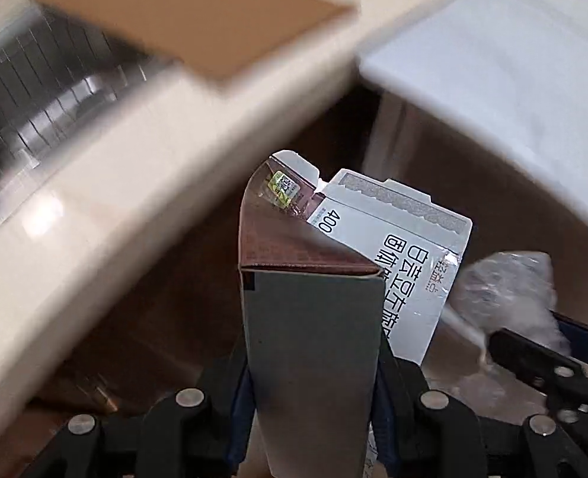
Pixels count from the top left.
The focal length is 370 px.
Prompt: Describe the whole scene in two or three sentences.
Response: Black gripper fingers are holding an opened carton with a plain grey side and a white panel printed with dark characters. A pale countertop edge runs along the left, with a brown sheet and a metal rack near the top. Crumpled clear plastic sits on the right, below a white surface, and the area behind the carton is dark brown.

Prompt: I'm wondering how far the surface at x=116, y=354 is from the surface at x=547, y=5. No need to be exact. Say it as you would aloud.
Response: Sixty-nine centimetres

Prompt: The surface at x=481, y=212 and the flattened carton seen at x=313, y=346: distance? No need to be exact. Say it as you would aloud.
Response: Thirty-one centimetres

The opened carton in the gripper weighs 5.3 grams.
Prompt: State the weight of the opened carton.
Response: The opened carton weighs 5.3 grams.

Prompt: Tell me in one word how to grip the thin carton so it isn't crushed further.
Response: Gently

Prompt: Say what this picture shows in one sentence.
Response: A black gripper holds an opened, partly crushed carton with printed text, near a pale countertop.

